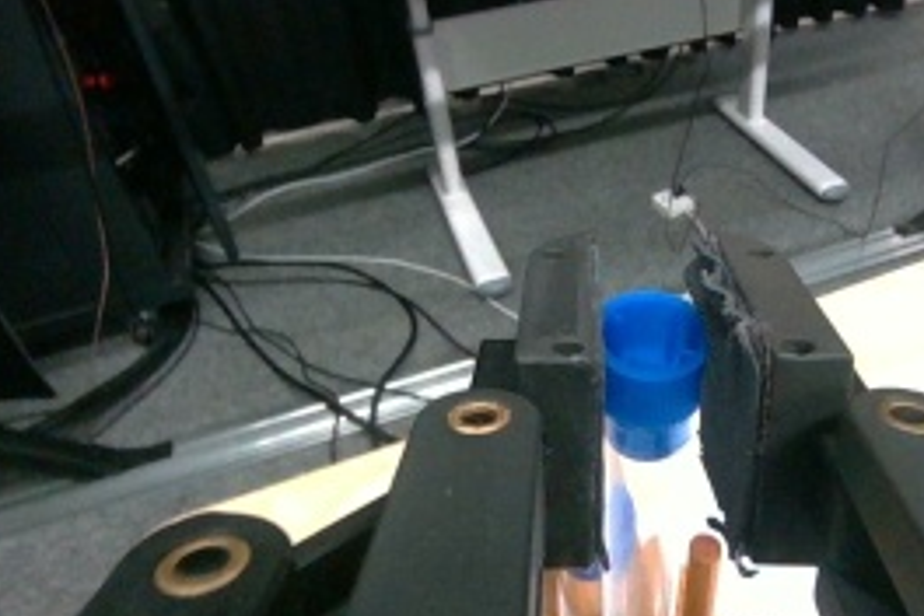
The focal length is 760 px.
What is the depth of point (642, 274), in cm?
142.9
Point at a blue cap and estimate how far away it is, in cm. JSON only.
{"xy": [652, 320], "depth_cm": 9.7}
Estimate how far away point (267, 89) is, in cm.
187.9
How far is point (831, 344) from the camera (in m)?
0.076
